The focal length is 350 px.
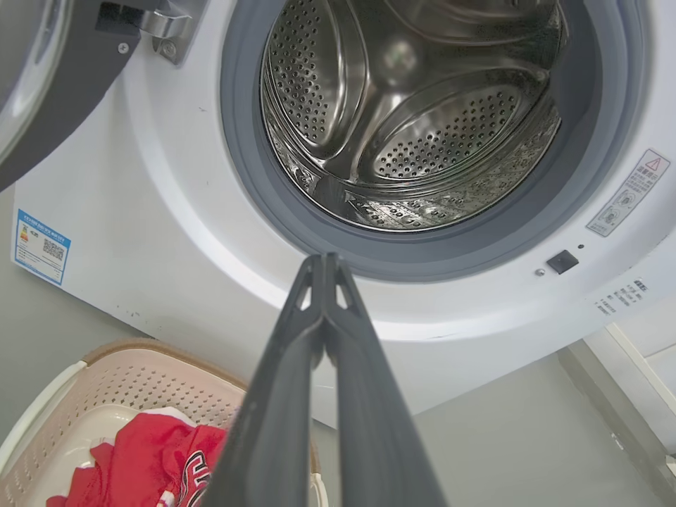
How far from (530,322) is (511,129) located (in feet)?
1.415

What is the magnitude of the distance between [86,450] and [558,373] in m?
1.491

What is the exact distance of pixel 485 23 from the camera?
545mm

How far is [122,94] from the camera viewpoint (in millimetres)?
290

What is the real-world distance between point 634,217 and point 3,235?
77.9cm

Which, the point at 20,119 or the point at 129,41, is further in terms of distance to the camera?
the point at 129,41

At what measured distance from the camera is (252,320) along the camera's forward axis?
1.478 ft

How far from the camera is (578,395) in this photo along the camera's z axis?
4.374 feet

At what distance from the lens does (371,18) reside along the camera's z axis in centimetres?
55.7

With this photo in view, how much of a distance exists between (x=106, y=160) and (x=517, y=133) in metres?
0.665

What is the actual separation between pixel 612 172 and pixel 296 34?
0.543 metres

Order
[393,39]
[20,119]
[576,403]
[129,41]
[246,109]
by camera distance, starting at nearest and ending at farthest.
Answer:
[20,119] → [129,41] → [246,109] → [393,39] → [576,403]

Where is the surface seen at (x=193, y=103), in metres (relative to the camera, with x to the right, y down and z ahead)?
(-0.130, -0.135, 0.306)

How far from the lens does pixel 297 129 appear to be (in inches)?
27.76

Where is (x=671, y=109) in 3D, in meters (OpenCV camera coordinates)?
(0.256, -0.111, 0.258)

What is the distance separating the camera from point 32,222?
0.398 m

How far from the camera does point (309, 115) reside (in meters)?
0.689

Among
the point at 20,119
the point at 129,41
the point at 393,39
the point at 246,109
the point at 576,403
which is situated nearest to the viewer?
the point at 20,119

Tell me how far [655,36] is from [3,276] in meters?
0.745

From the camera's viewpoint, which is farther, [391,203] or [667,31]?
[391,203]

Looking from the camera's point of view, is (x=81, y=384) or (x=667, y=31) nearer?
(x=667, y=31)

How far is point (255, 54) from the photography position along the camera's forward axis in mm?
276

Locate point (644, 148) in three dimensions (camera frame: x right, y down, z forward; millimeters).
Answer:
(252, -86, 280)
